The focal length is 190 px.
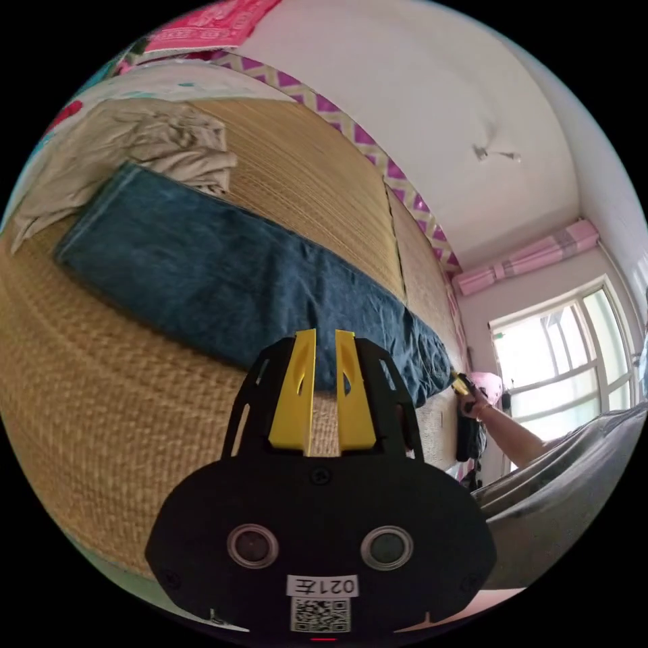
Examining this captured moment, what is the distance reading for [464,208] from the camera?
5.087 ft

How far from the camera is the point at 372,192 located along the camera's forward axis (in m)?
0.940

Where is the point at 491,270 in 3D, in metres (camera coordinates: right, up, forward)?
(2.056, 0.756, 1.788)

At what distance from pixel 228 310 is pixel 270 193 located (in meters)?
0.308

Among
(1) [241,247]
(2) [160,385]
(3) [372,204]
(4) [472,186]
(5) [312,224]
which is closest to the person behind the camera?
(2) [160,385]

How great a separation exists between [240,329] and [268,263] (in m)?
0.117

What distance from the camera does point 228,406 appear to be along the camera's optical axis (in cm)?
20.1

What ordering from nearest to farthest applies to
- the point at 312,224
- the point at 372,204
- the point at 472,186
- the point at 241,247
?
the point at 241,247, the point at 312,224, the point at 372,204, the point at 472,186

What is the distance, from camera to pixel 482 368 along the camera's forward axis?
174.6cm

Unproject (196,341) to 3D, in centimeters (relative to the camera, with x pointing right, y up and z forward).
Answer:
(-15.4, -1.2, 19.3)

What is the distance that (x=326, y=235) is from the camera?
440 mm

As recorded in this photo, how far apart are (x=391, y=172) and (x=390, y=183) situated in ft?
0.409

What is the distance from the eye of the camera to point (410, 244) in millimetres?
1143

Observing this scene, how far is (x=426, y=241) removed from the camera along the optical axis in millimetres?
1867

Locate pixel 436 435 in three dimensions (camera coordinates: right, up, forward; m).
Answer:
(0.434, -0.415, 0.617)

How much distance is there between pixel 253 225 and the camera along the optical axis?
28.1 cm

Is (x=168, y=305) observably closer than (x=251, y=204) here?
Yes

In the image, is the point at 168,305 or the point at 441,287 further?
the point at 441,287

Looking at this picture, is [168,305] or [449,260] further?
[449,260]

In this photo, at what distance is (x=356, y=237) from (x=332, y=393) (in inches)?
18.23

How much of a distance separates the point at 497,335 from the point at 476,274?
2.720 feet

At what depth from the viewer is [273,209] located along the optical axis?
0.346 m

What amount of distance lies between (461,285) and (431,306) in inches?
65.22
